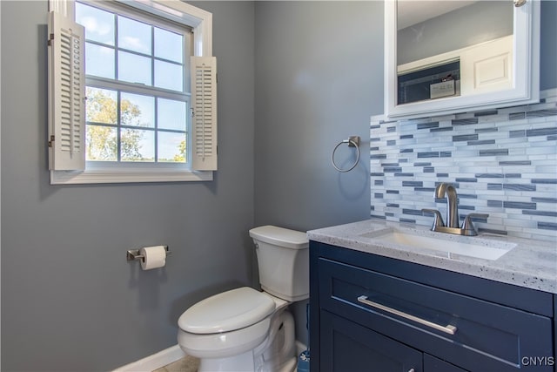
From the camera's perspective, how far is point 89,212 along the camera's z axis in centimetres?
149

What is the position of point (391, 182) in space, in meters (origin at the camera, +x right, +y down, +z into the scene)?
(0.53, -0.02, 1.37)

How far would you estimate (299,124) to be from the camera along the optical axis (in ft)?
5.90

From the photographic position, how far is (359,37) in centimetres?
148

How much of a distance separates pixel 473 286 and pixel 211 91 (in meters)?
1.69

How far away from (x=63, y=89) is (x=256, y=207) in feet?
4.31

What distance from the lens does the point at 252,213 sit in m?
2.18

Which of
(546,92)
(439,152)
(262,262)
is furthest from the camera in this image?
(262,262)

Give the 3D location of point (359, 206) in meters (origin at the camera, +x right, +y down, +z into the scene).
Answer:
(0.41, 0.11, 1.49)

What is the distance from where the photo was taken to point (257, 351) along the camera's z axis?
151 centimetres

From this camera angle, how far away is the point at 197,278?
6.19ft

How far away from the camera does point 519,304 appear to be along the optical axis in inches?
25.8

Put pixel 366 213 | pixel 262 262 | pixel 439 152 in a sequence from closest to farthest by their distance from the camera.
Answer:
pixel 439 152 < pixel 366 213 < pixel 262 262

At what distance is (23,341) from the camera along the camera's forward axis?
133cm

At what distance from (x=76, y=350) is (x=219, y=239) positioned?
0.94 metres

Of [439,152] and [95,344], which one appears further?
[95,344]

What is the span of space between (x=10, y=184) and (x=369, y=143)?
5.42 ft

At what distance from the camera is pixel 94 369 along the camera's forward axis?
4.97 ft

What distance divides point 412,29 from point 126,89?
59.1 inches

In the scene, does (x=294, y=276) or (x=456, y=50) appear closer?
(x=456, y=50)

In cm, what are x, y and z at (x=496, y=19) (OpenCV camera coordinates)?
(76, -58, 101)

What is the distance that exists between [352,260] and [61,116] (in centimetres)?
143

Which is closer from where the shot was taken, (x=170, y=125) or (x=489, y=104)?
(x=489, y=104)
